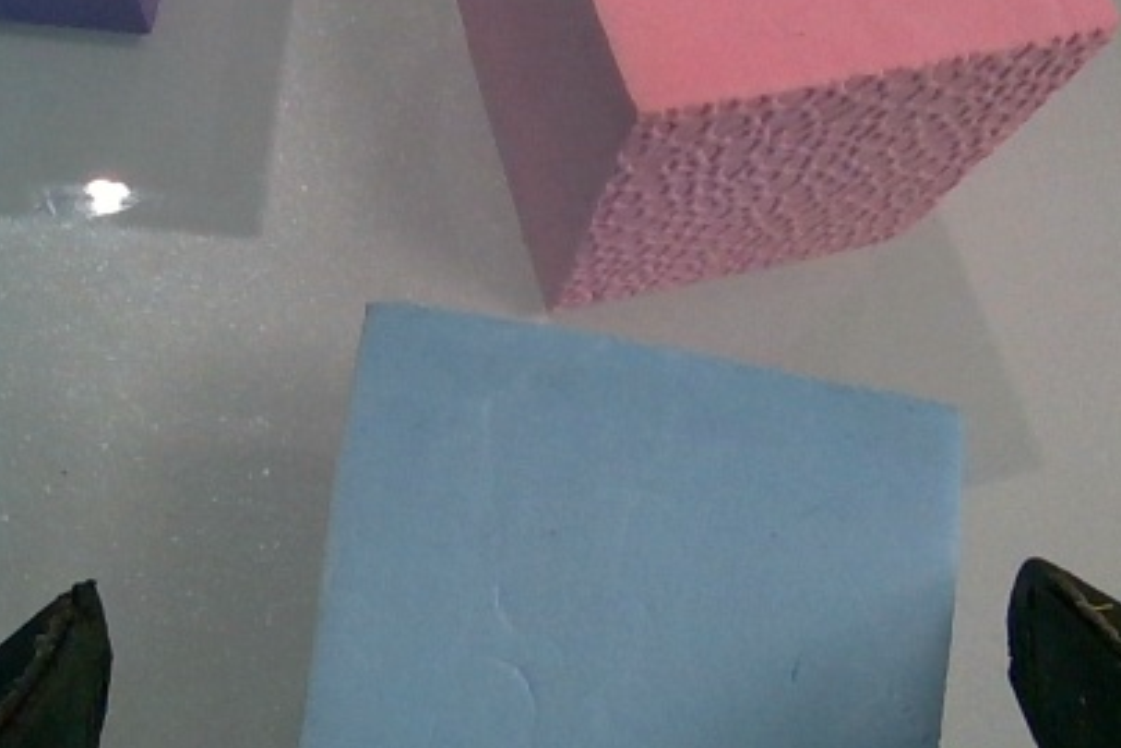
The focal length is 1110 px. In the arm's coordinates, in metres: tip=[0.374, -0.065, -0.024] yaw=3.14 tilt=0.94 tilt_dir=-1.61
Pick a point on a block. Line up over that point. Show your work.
Block: pixel (610, 660)
Where the gripper would land: (525, 572)
Error right in the picture ≈ 0.007 m
Error up in the picture ≈ -0.008 m
Picture right, in the arm's axes = (cos(yaw), sin(yaw)) = (cos(3.14), sin(3.14)) = (-1.000, 0.002)
Picture up, in the arm's axes = (-sin(yaw), cos(yaw)) = (-0.002, -1.000)
Move = error right × picture right + error up × picture up = 0.007 × (-1.000, 0.002) + (-0.008) × (-0.002, -1.000) = (-0.007, 0.008) m
Goal = tip + move = (0.374, -0.065) + (-0.007, 0.008) = (0.367, -0.057) m
Length of the move = √((-0.007)² + 0.008²) = 0.011 m
Lined up before the move (within 0.02 m)? 0.011 < 0.02, so yes
